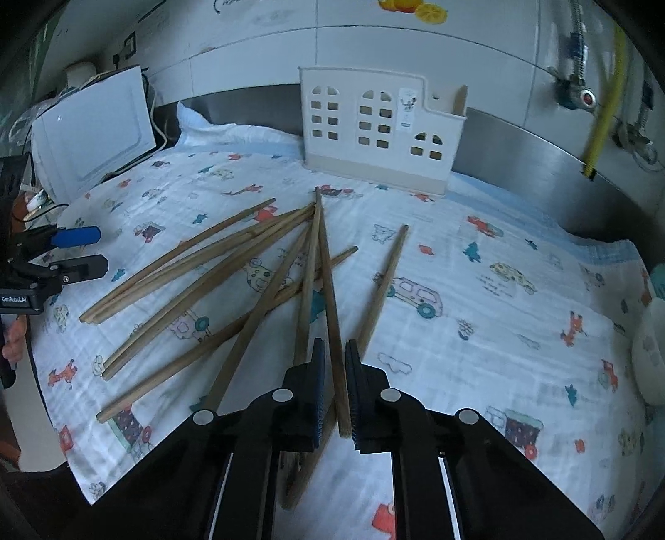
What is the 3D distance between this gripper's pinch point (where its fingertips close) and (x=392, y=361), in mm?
40

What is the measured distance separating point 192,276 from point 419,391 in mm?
187

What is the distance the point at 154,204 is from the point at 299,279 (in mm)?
255

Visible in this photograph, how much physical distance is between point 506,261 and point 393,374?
0.165m

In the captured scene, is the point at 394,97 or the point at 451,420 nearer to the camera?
the point at 451,420

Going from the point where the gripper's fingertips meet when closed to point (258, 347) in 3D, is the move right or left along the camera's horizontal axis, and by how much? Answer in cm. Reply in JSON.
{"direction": "left", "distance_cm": 4.5}

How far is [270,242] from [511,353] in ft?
0.679

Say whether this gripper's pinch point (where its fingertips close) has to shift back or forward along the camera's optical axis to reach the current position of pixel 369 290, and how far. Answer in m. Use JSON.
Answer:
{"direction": "forward", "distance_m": 0.050}

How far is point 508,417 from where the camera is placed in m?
0.113

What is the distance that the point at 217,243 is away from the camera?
0.684ft

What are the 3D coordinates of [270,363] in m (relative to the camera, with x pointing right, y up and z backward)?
(-0.035, -0.047, -0.141)

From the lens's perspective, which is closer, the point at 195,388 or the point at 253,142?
the point at 195,388

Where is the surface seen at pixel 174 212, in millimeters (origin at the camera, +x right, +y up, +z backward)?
(-187, 84, -255)

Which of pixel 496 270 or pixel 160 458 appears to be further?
pixel 496 270

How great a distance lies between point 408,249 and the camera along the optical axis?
21.1cm

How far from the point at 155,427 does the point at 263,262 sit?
0.145 meters

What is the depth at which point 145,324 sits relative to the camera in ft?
0.506

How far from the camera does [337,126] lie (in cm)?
25.5

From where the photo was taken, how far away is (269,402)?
2.88 inches

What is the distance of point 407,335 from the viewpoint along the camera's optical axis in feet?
0.511

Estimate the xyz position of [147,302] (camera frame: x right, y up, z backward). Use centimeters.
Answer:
(-15.0, -1.6, -16.9)

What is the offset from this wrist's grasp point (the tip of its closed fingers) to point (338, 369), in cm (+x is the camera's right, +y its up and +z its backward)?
(0.3, -1.0, -0.2)

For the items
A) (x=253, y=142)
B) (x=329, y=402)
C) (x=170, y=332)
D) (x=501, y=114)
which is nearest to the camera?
(x=329, y=402)

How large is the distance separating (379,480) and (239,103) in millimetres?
558

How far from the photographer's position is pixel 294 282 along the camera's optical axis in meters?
0.179

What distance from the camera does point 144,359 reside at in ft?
0.445

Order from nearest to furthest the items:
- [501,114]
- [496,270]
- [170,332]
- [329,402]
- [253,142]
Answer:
[329,402] → [170,332] → [496,270] → [501,114] → [253,142]
